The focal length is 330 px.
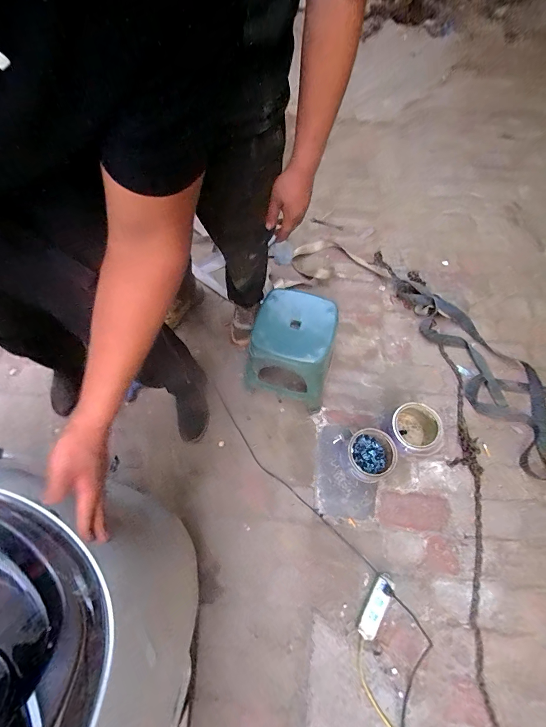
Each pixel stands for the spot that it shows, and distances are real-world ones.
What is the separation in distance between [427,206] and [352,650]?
1.93 metres

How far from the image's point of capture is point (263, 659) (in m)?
0.94

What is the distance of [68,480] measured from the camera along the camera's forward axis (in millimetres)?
412

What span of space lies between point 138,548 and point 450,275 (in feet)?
5.23

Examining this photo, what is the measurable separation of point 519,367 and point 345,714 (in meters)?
1.32

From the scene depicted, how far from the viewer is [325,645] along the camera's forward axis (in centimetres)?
95.4

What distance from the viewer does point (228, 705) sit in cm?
89.7

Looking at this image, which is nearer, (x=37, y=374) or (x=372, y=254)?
(x=37, y=374)

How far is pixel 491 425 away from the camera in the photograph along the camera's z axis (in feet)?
3.98

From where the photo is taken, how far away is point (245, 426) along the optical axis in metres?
1.23

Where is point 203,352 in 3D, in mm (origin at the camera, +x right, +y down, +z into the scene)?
(-279, -42, 1305)

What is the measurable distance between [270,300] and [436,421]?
0.68 m

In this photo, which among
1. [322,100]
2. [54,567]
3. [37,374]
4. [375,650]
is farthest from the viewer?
[37,374]

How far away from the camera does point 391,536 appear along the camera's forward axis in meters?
1.09

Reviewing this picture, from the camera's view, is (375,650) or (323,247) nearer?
(375,650)

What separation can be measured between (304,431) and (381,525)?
15.95 inches

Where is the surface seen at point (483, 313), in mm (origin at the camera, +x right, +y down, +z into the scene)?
(949, -227, 1470)

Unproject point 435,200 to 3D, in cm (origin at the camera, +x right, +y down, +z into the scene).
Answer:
(86.1, -86.3, 172.6)

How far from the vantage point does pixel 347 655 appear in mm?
946

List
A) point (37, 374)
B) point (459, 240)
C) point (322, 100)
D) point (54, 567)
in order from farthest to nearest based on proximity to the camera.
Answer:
point (459, 240), point (37, 374), point (322, 100), point (54, 567)

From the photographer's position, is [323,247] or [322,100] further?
[323,247]

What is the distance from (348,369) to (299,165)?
34.17 inches

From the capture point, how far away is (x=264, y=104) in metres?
0.59
